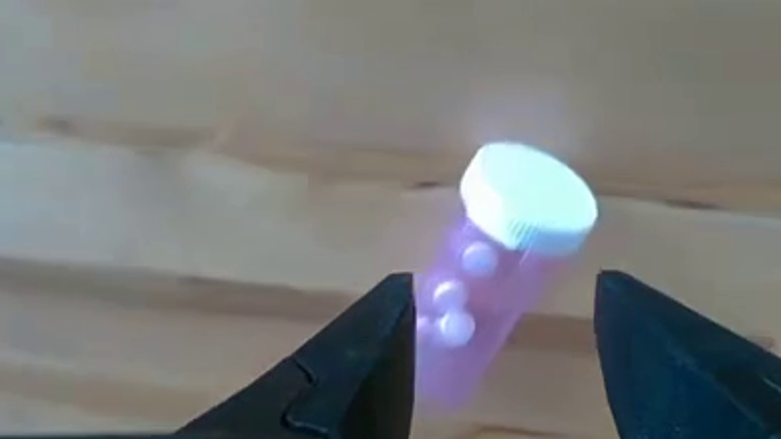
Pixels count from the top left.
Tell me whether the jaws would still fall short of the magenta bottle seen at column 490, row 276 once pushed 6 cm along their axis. no
